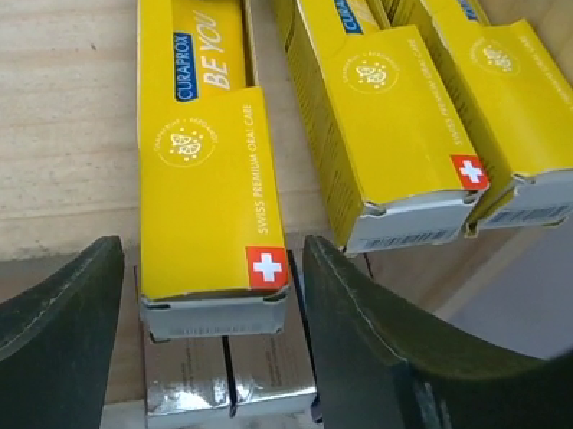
How much lateral travel brings the tool tip in line with the carton near (549, 157)?
92 mm to the right.
Along the approach direction, how far is the carton near (549, 157) past the fingertips?
20 mm.
